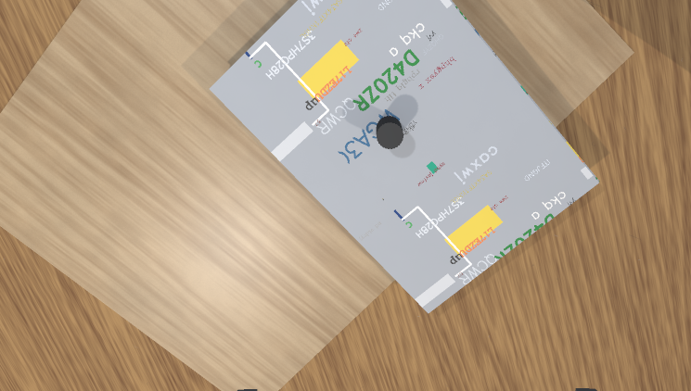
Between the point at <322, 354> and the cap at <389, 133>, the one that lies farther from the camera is the point at <322, 354>.
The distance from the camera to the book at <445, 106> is 369 mm.
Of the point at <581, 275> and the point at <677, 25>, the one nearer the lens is the point at <677, 25>.
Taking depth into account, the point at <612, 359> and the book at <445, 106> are 261 mm apart.
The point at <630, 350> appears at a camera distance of 450 mm.
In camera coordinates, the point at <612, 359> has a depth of 454 mm.
